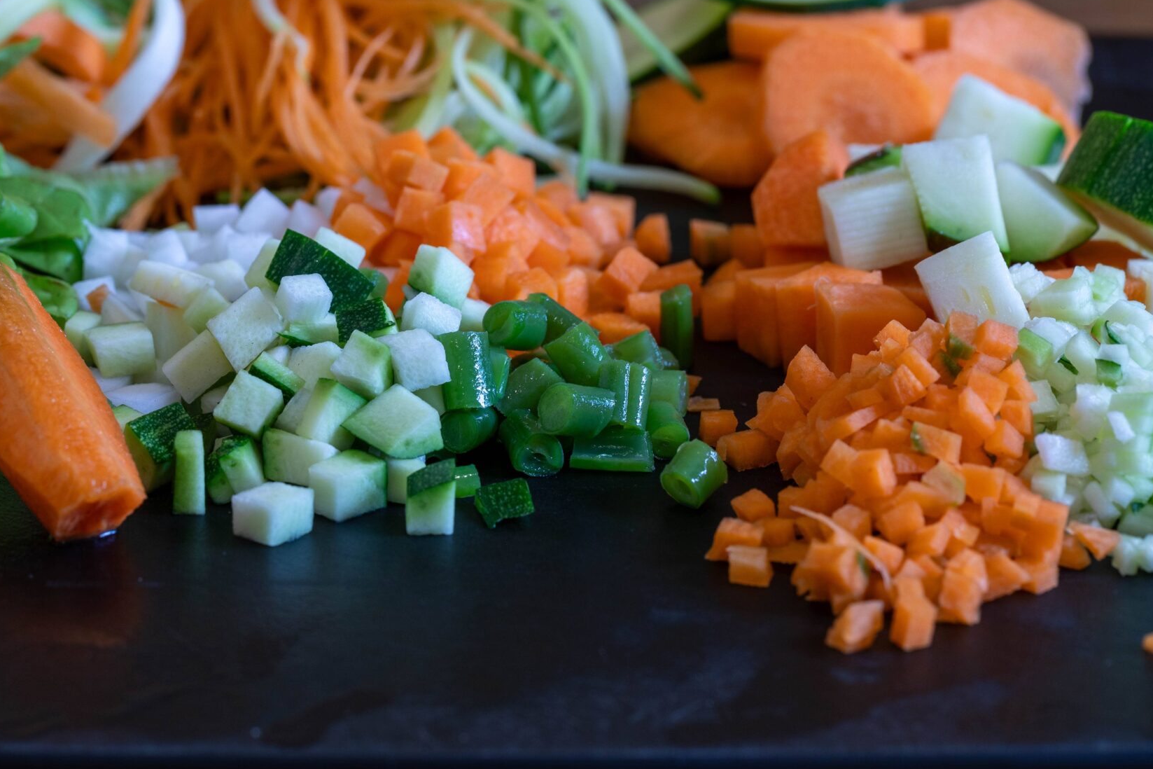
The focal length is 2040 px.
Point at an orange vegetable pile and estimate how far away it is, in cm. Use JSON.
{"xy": [899, 486], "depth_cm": 30.5}
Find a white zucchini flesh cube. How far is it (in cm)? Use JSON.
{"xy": [1000, 122], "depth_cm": 41.5}
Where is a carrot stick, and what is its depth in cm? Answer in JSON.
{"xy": [32, 402], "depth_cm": 31.1}
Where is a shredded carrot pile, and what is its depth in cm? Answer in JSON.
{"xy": [346, 26], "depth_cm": 46.2}
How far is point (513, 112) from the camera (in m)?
0.466
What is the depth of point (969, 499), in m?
0.304
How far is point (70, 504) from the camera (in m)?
0.304
